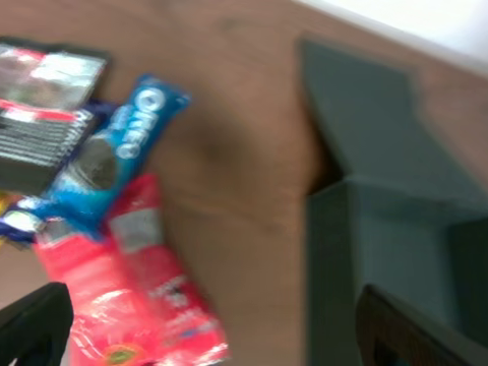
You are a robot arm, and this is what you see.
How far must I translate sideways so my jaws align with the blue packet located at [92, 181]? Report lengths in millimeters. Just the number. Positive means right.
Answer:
-85
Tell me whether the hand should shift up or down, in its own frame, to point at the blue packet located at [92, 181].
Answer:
down
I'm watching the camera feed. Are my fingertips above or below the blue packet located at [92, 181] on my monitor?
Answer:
below
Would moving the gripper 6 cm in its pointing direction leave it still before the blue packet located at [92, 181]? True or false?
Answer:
true
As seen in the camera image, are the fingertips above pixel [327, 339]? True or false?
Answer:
true
